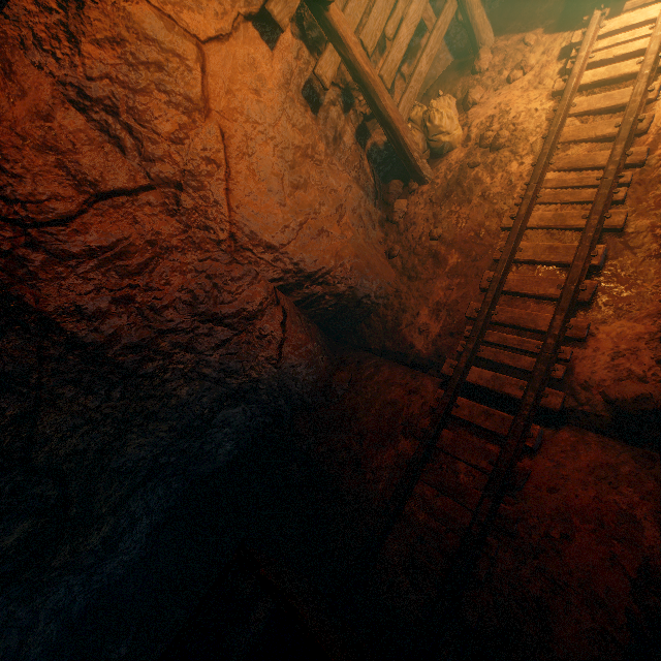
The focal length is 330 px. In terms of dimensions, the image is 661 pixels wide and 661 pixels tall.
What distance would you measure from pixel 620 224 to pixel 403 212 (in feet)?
9.04

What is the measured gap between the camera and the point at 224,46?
3.17 meters

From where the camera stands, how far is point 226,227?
353cm

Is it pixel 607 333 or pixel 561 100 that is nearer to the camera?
pixel 607 333

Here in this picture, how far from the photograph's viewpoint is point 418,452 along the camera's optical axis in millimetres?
3383

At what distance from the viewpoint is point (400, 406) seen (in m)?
4.00

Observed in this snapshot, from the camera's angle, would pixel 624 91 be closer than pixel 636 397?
No

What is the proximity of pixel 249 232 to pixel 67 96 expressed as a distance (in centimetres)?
175

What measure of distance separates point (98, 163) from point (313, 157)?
8.19 ft

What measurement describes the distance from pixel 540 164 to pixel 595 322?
2062 mm

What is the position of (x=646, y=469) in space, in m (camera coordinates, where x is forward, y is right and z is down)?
(2.68, 2.55, 1.12)

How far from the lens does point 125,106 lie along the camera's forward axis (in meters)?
2.78

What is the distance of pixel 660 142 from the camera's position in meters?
3.46

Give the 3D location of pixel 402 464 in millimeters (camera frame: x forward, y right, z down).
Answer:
(3500, 760, 1416)

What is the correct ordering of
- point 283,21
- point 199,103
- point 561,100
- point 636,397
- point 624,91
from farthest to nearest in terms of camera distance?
point 561,100 > point 624,91 > point 283,21 > point 199,103 > point 636,397

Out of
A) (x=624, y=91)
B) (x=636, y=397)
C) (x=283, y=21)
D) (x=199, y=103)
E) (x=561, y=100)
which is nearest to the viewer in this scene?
(x=636, y=397)

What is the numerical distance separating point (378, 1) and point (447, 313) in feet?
12.9

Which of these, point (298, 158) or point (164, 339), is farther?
point (298, 158)

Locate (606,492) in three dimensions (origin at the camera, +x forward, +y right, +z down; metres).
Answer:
(2.66, 2.23, 1.30)

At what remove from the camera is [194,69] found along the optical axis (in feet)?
9.72

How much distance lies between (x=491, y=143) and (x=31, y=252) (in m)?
5.40

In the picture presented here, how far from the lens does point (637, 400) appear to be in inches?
107

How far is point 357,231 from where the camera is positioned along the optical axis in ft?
16.4
